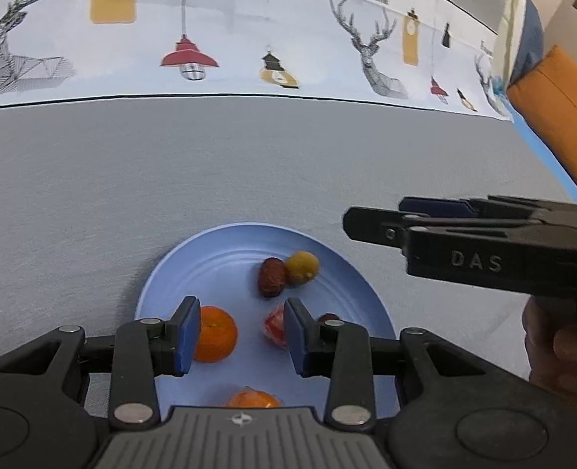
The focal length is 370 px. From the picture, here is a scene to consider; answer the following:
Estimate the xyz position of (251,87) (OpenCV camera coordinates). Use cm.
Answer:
(-4.7, -19.7, 46.7)

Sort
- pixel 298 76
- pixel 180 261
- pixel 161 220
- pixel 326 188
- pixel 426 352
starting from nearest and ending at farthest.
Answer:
pixel 426 352 < pixel 180 261 < pixel 161 220 < pixel 326 188 < pixel 298 76

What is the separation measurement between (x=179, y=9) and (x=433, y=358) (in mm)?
500

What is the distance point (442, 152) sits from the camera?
606 mm

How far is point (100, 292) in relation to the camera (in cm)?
23.0

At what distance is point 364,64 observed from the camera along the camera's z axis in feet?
2.080

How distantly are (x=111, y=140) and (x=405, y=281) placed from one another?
32.3cm

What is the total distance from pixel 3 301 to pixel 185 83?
32.8cm

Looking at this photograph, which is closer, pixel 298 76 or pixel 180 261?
pixel 180 261

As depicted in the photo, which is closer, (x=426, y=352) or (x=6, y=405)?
(x=6, y=405)

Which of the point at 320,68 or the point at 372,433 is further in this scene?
the point at 320,68

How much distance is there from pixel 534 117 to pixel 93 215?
145.5cm

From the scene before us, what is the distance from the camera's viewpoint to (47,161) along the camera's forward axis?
27.0 cm

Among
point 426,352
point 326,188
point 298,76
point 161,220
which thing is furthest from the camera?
point 298,76

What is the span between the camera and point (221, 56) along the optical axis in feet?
1.513

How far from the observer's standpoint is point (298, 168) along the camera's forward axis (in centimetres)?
40.3

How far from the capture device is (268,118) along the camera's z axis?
17.32 inches

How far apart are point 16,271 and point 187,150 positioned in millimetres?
202

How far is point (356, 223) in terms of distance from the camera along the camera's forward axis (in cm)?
20.1

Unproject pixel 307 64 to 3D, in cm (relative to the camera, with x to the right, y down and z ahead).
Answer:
(3.6, -27.2, 55.2)

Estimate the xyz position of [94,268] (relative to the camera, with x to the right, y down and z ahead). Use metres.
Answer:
(-0.138, 0.026, 0.238)

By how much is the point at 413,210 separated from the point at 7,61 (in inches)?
17.39

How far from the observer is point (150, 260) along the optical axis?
26.3cm
